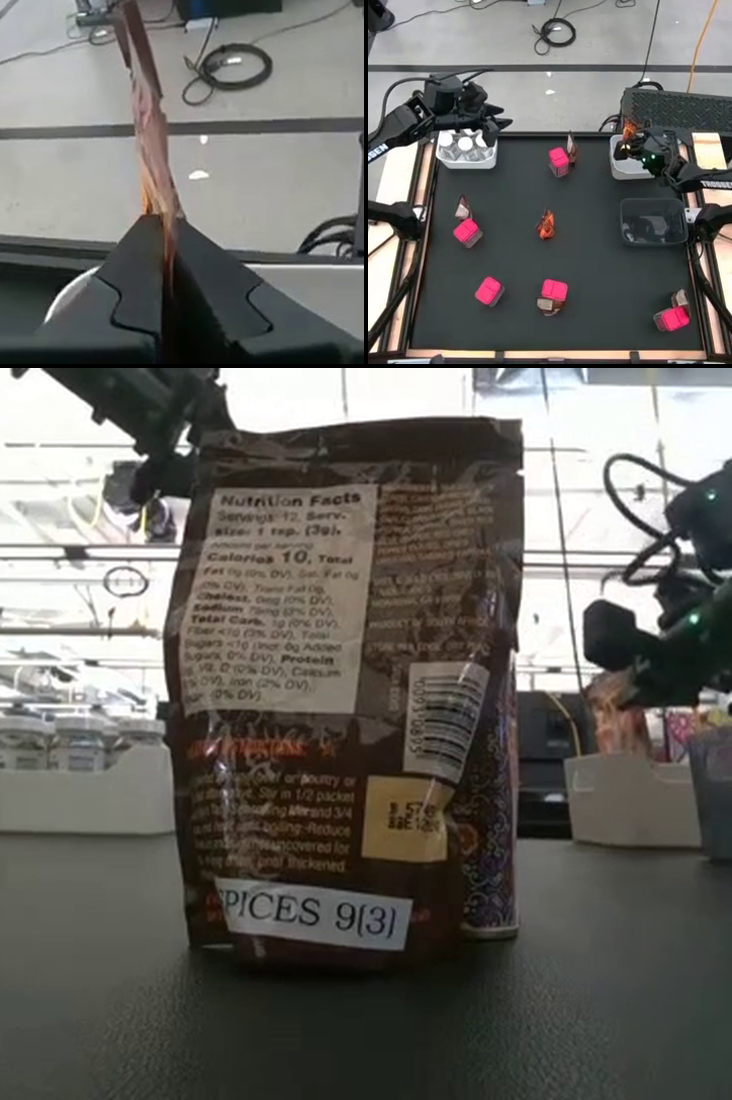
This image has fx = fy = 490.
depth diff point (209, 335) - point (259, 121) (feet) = -5.2
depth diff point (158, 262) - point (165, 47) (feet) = -6.8
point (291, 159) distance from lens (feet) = 5.0
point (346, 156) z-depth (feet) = 4.9
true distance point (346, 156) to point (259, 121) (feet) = 1.0
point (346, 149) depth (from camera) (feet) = 5.0
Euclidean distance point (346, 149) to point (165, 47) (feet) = 3.2
